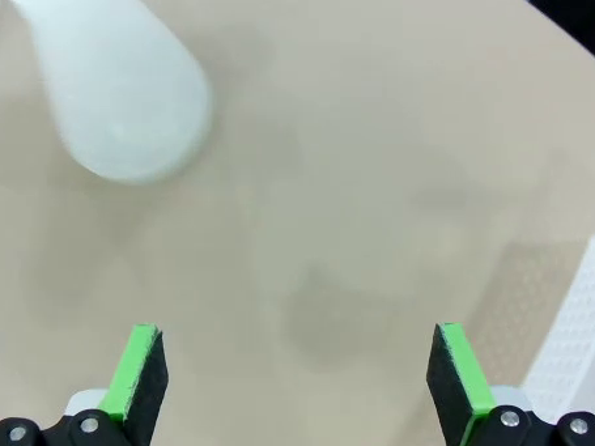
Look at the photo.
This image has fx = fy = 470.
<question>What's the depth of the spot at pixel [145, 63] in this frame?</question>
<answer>8.8 inches</answer>
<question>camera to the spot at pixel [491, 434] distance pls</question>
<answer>3.5 inches</answer>
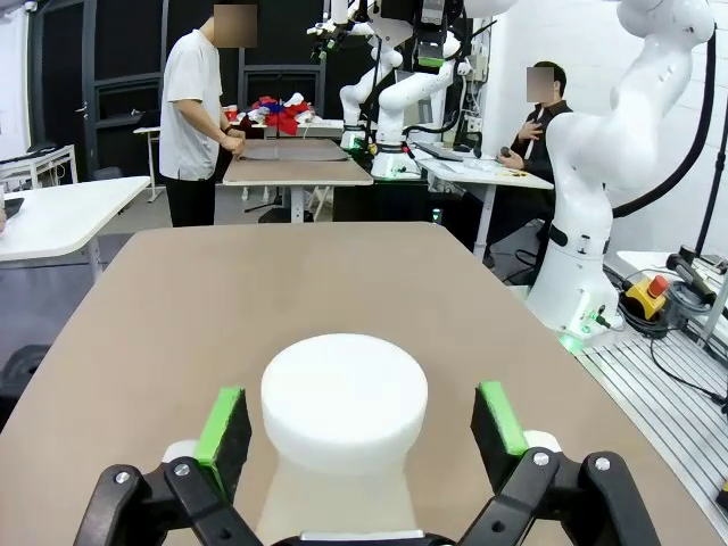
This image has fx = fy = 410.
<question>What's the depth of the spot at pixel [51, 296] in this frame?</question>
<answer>88.2 inches</answer>
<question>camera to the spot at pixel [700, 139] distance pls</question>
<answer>20.6 inches</answer>
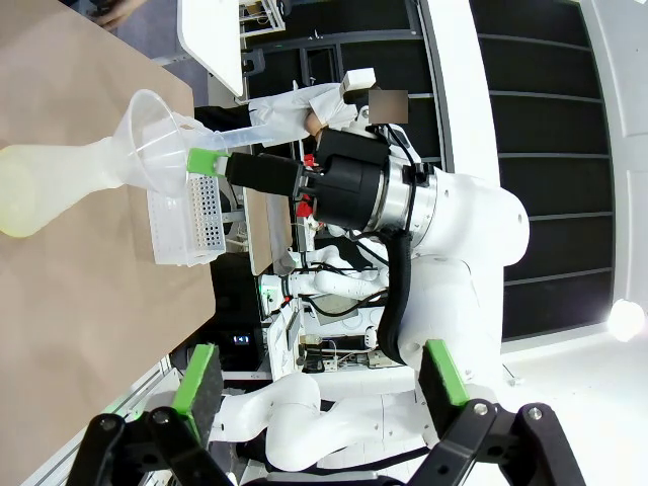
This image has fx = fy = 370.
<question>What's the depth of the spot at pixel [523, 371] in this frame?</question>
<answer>150.1 inches</answer>
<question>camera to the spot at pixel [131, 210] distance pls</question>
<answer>22.2 inches</answer>
